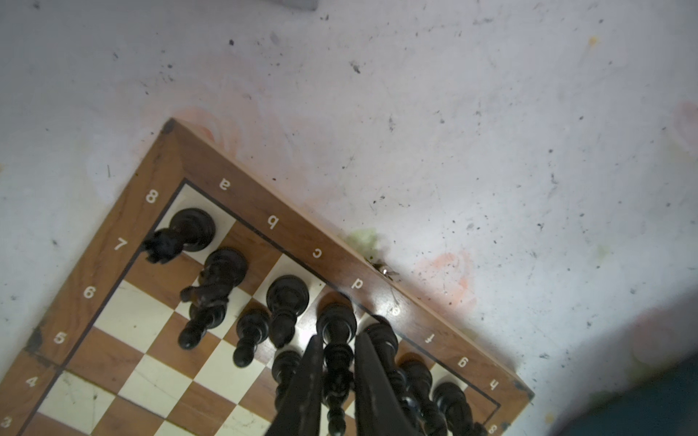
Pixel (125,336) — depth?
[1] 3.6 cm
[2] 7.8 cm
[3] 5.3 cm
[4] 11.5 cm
4
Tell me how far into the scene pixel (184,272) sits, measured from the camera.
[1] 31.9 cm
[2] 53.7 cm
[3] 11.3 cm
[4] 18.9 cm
3
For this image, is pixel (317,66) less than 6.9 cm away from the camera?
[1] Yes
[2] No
2
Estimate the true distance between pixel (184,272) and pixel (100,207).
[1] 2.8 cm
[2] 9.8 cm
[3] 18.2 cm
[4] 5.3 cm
4
